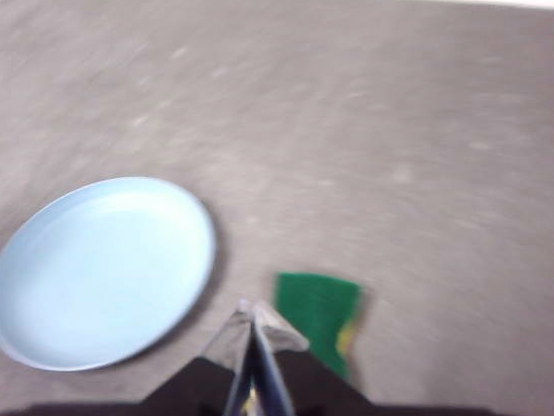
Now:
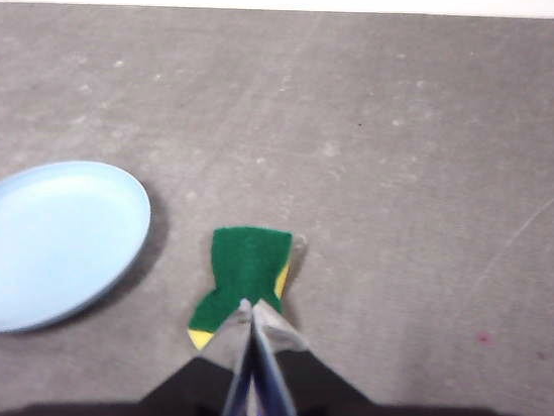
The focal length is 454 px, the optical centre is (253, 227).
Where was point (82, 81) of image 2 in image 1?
[140, 73]
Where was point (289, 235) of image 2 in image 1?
[354, 286]
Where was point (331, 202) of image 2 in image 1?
[402, 241]
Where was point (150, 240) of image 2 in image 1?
[210, 273]
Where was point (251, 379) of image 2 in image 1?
on the gripper
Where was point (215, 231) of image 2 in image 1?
[278, 274]
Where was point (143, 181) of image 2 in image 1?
[203, 200]
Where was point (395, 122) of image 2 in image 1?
[477, 145]
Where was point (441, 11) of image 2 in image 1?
[536, 3]
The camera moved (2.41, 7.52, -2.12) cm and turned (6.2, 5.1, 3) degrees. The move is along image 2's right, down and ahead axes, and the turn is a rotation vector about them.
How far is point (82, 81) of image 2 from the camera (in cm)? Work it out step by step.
Same point in image 1: (140, 73)
Lens distortion: small
Corrected for the turn = (140, 73) rotated by (-6.2, -5.1, -3) degrees = (93, 130)
Shift in y = 130 − 81 = 49 px
Pixels from centre = 130 − 227 = -97 px
Depth = (focal length × move down − pixels from centre × move ahead) ÷ shift = (454 × 7.52 − (-97) × (-2.12)) ÷ 49 = (3414.08 − 205.64) ÷ 49 = 3208.44 ÷ 49 = 65.5 cm
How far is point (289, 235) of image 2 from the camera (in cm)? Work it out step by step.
Same point in image 1: (354, 286)
Lens distortion: small
Corrected for the turn = (354, 286) rotated by (-6.2, -5.1, -3) degrees = (318, 331)
Shift in y = 331 − 235 = 96 px
Pixels from centre = 331 − 227 = 104 px
Depth = (focal length × move down − pixels from centre × move ahead) ÷ shift = (454 × 7.52 − 104 × (-2.12)) ÷ 96 = (3414.08 − (-220.48)) ÷ 96 = 3634.56 ÷ 96 = 37.9 cm
